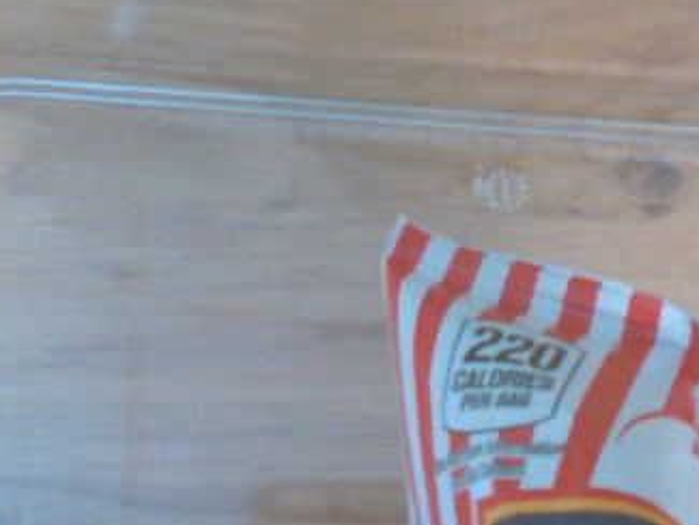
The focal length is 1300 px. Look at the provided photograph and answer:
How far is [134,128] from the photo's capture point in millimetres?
249

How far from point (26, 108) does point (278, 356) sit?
69 mm

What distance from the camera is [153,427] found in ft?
0.81

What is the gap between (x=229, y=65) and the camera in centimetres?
24.8

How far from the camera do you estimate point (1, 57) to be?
0.25m

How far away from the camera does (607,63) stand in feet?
0.80

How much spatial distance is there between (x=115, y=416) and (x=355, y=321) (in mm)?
49

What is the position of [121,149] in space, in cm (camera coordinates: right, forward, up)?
(-4.4, 24.9, 2.2)

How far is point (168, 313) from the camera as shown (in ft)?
0.81

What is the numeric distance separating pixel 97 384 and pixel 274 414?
0.111 feet

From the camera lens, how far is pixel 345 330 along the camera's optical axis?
0.804 feet

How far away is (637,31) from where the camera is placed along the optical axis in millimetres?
244

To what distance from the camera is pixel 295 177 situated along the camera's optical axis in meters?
0.25

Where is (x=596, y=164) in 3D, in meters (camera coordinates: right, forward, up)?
(0.046, 0.243, 0.018)

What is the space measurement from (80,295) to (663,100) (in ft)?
0.38

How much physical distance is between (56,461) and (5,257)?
40mm

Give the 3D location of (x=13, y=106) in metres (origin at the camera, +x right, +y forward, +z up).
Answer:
(-0.065, 0.251, 0.030)

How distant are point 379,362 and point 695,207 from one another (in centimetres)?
6.4
